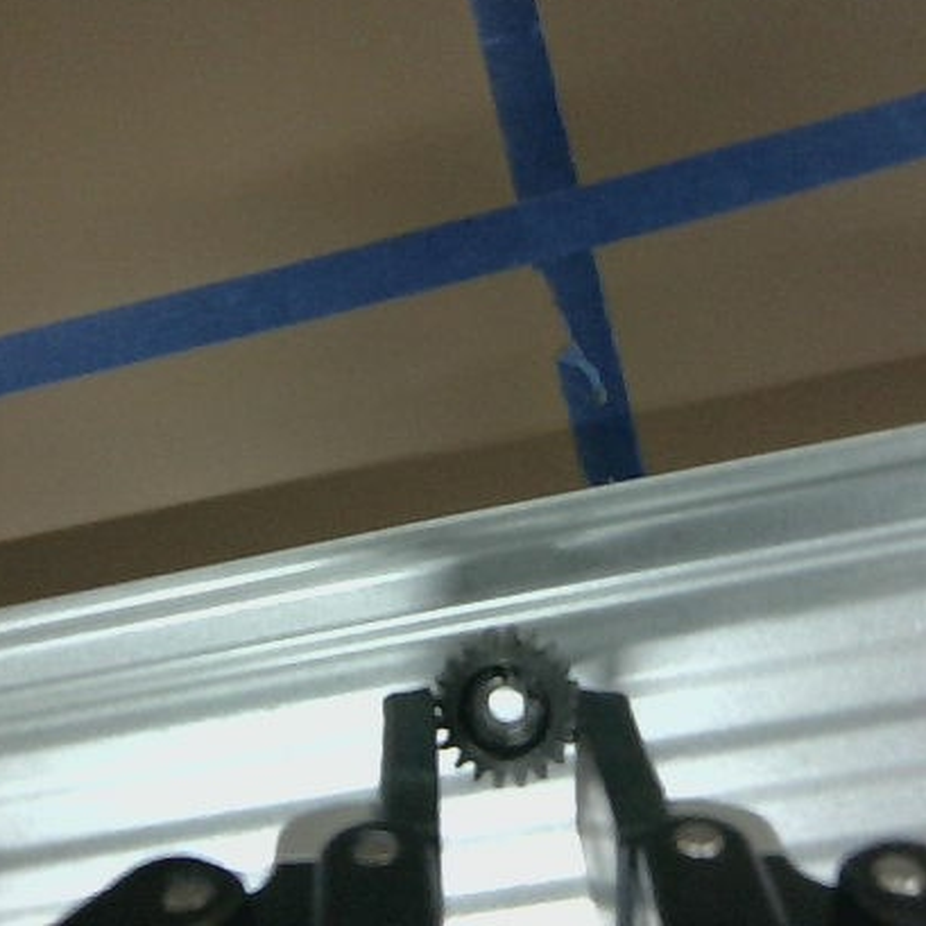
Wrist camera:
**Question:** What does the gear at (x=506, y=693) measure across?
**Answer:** 2.0 centimeters

